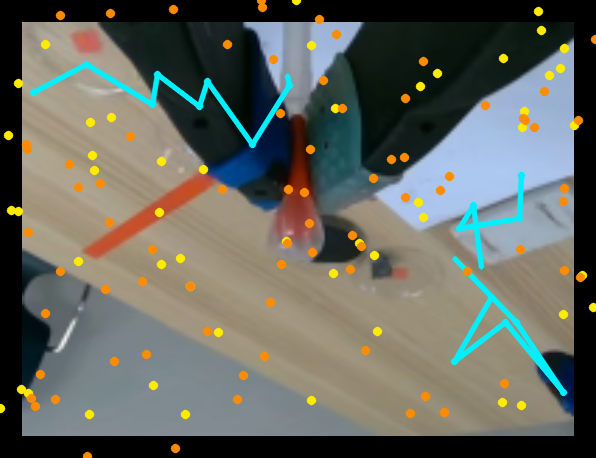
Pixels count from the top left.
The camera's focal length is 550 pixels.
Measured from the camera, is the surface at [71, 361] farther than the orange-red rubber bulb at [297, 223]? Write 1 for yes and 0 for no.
1
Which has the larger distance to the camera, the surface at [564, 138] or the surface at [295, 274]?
the surface at [295, 274]
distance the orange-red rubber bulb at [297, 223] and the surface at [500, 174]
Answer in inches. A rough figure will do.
about 15 inches
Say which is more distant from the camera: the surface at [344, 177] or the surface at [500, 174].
the surface at [500, 174]
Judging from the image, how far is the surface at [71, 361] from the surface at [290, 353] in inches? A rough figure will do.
about 26 inches
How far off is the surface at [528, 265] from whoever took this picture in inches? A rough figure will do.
about 22 inches
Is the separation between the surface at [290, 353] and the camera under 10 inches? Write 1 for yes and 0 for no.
0
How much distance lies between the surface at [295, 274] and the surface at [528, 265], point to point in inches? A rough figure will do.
about 9 inches
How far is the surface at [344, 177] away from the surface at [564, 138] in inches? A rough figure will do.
about 14 inches
